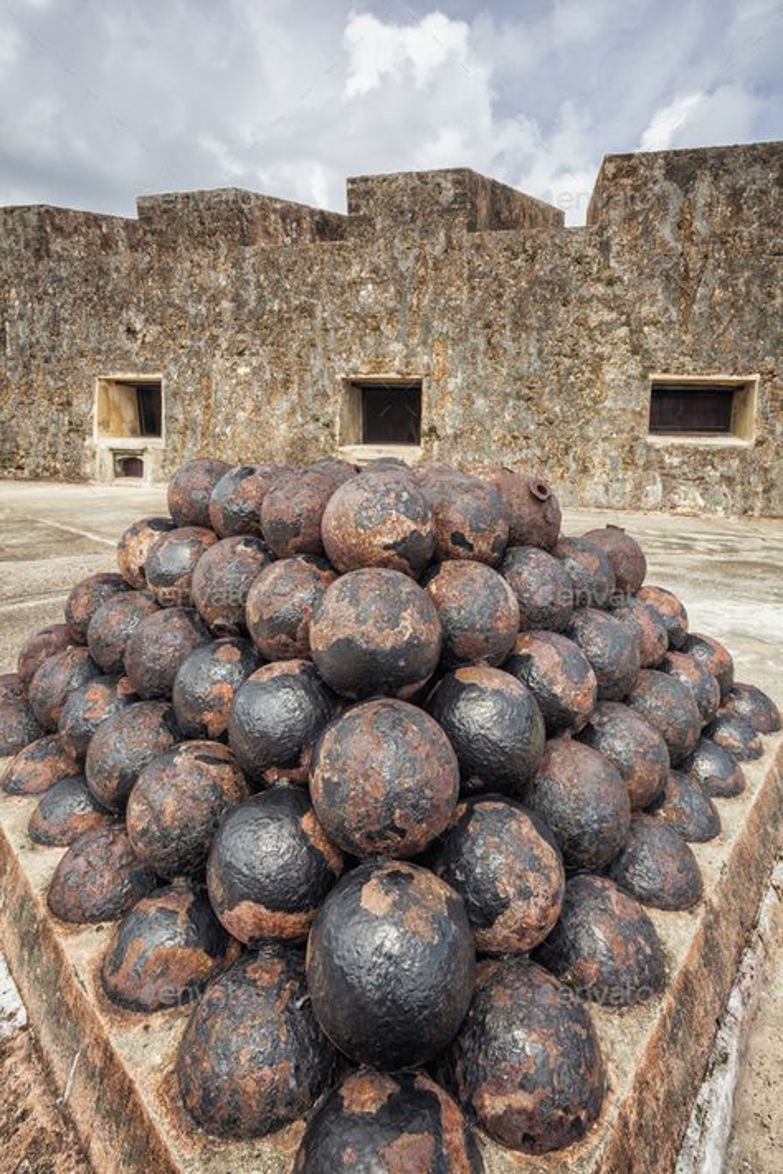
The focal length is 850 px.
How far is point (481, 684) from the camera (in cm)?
141.1
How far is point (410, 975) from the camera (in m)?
1.085
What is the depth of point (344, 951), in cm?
111.0
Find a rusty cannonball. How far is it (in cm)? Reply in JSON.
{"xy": [390, 965], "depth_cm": 108.8}
